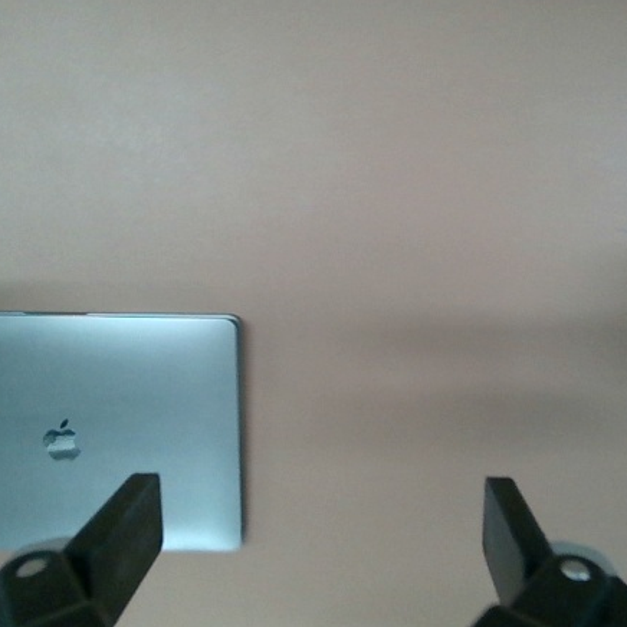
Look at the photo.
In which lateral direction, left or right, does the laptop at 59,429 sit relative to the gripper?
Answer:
left
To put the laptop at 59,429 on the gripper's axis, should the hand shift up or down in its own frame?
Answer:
down
